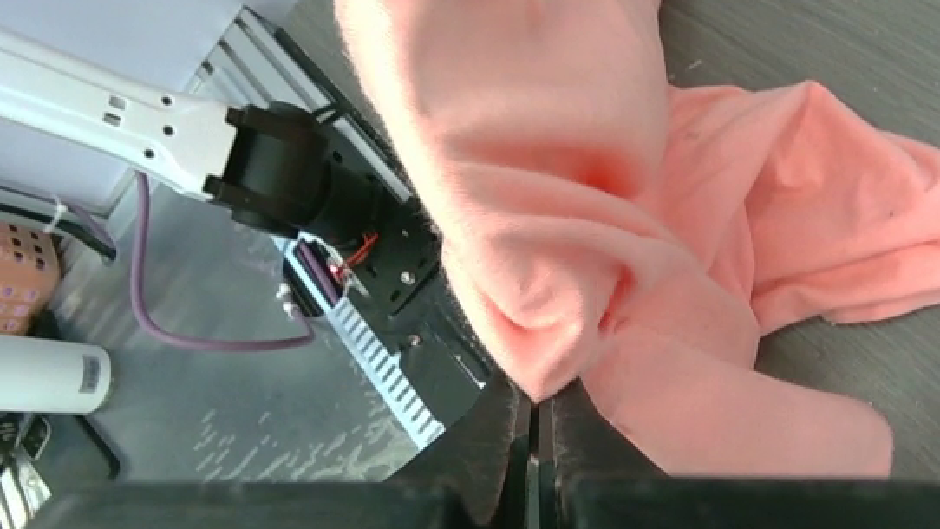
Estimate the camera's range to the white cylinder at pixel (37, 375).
That's 0.632 m.
